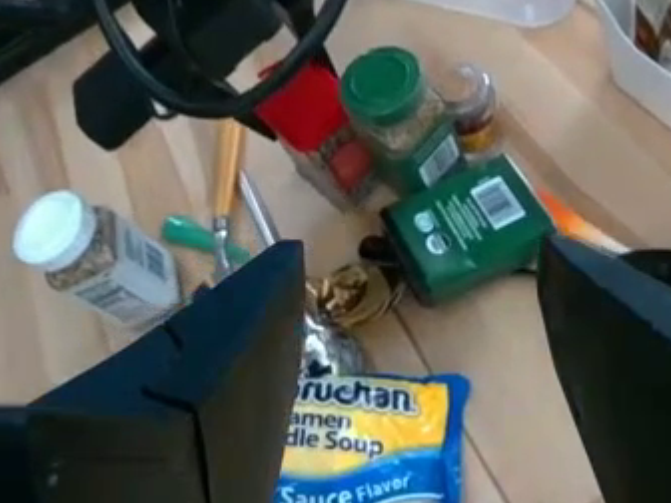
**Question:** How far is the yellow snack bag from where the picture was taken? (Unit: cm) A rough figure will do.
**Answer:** 30

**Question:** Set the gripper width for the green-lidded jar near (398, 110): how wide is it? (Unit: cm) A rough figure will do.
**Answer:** 4

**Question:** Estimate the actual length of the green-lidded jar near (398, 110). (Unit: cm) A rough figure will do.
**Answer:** 8

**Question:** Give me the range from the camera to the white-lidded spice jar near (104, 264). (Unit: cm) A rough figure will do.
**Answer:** 37

